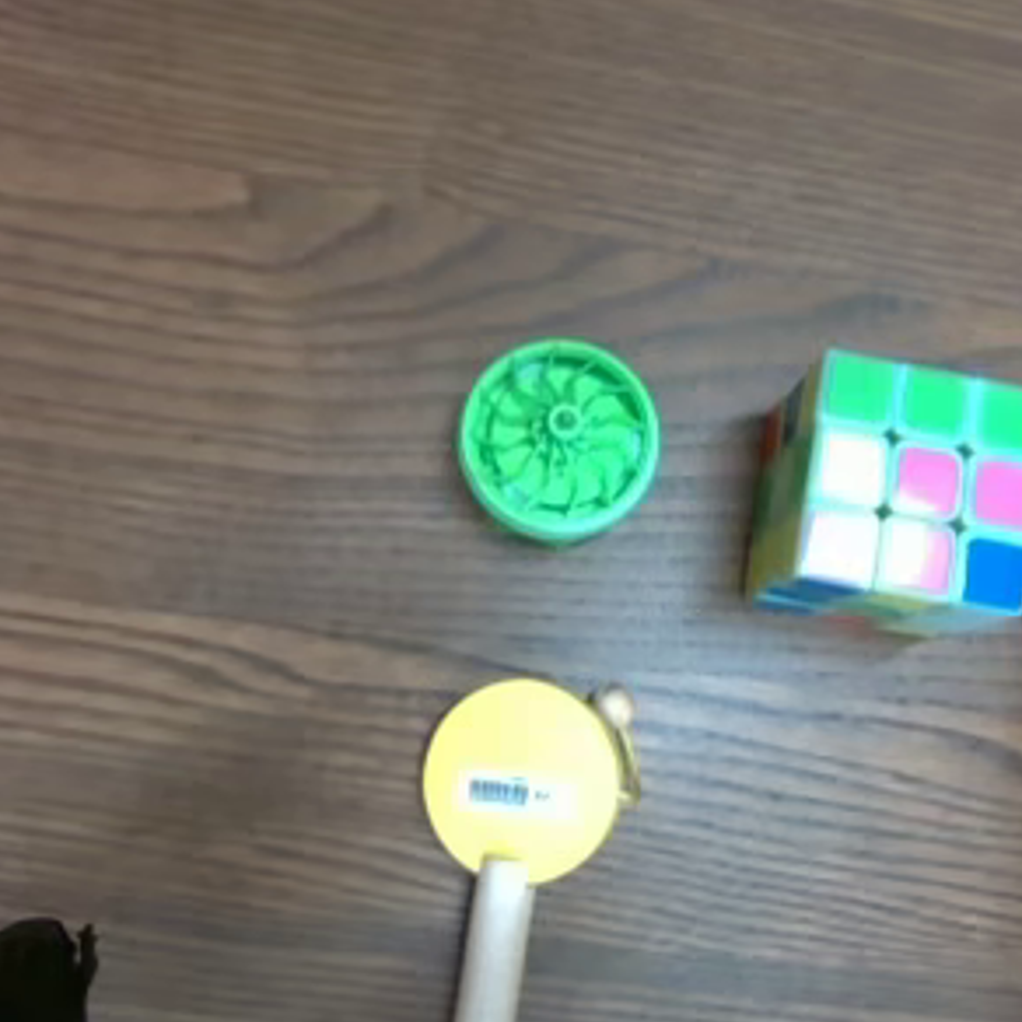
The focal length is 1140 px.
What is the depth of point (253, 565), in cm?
29.7
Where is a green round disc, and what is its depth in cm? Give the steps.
Location: (558, 414)
Endpoints: (514, 351), (603, 529)
Span in pixels = sqrt((603 - 514)^2 + (529 - 351)^2) = 199 px
Actual span: about 5.2 cm
Distance = focal length * actual span / span in pixels = 1140 * 5.2 / 199 = 29.8 cm
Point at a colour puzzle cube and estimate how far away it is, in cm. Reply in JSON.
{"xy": [894, 533], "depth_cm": 26.4}
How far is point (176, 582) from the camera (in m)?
0.294
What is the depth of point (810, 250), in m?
0.333
